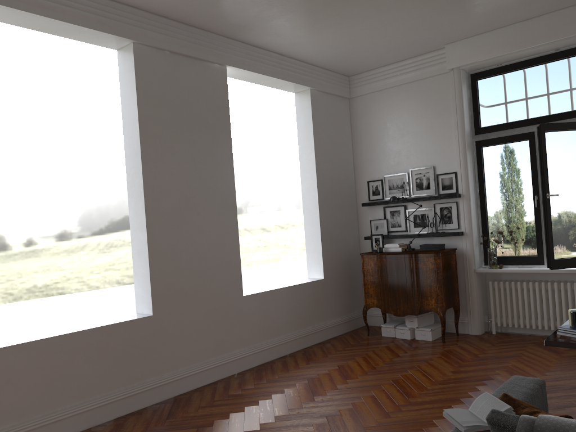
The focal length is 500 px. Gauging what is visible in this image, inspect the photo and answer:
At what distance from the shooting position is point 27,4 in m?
4.24

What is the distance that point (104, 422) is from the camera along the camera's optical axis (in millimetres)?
4588

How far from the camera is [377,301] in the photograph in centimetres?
713

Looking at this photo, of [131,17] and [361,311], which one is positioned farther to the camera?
[361,311]

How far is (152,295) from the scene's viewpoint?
506 centimetres

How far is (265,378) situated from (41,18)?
13.7 feet

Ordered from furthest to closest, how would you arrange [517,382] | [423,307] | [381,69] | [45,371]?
[381,69]
[423,307]
[45,371]
[517,382]

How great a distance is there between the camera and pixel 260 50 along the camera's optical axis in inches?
252

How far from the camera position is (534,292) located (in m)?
6.54

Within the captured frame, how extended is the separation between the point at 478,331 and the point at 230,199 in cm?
386

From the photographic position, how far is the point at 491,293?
682 centimetres

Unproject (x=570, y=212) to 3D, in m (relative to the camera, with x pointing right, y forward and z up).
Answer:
(3.40, 6.00, 0.18)

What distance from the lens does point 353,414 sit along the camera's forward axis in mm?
4335

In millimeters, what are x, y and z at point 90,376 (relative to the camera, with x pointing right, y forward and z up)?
(-1790, 4528, -1359)

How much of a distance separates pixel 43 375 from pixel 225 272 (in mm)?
2223

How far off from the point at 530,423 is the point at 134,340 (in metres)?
3.77

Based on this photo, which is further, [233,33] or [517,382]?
[233,33]

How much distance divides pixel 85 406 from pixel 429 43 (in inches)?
235

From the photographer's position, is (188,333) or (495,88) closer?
(188,333)

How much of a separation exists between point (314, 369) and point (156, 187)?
273cm

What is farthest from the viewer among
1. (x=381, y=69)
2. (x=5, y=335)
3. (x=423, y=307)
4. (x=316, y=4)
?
(x=5, y=335)

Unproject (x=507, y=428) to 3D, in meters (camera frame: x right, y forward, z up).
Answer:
(0.94, 2.15, -0.87)

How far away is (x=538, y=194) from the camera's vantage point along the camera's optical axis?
21.4 ft
